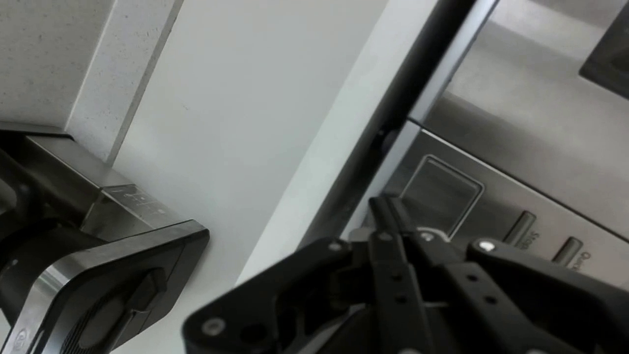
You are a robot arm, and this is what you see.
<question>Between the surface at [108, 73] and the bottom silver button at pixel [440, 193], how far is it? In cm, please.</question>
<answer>Approximately 62.4 centimetres</answer>
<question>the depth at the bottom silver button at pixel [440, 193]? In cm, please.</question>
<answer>Approximately 17.2 centimetres</answer>
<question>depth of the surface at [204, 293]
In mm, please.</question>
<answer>Approximately 610 millimetres</answer>
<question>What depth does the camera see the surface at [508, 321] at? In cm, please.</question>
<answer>Approximately 7.8 centimetres</answer>
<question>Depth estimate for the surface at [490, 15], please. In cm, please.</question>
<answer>Approximately 16.0 centimetres</answer>
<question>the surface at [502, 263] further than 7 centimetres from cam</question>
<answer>Yep</answer>
